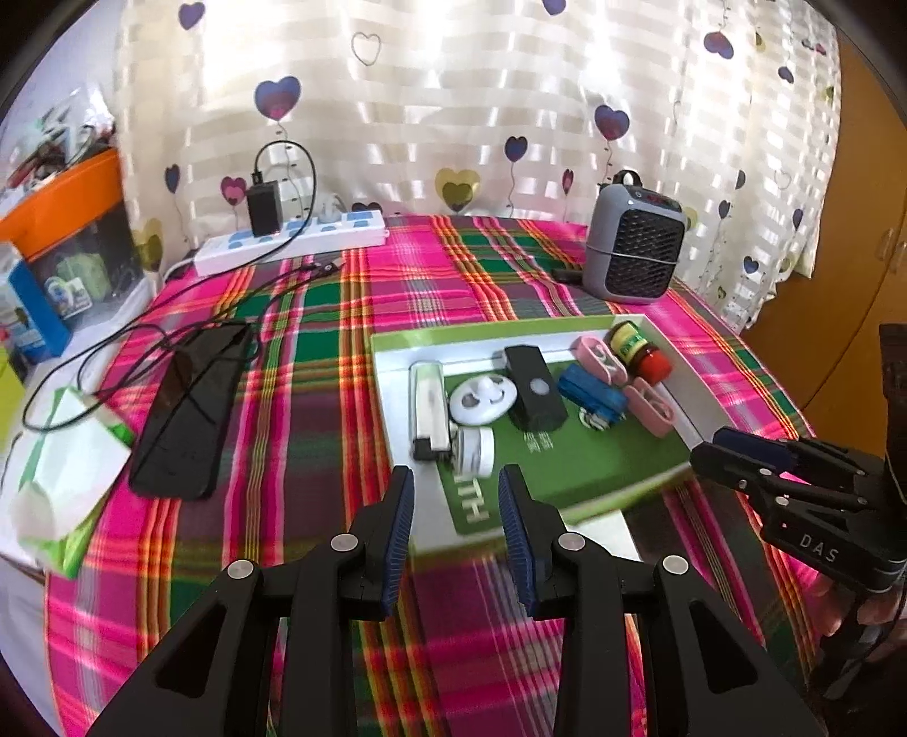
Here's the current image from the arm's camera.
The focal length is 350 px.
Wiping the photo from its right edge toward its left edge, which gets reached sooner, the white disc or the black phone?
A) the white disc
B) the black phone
A)
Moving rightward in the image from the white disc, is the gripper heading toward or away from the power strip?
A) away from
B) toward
A)
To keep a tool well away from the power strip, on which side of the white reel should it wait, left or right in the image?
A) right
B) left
A)
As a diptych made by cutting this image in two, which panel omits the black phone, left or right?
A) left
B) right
B)
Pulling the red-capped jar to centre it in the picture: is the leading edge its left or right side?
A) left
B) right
A)
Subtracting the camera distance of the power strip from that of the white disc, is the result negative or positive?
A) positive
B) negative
B)
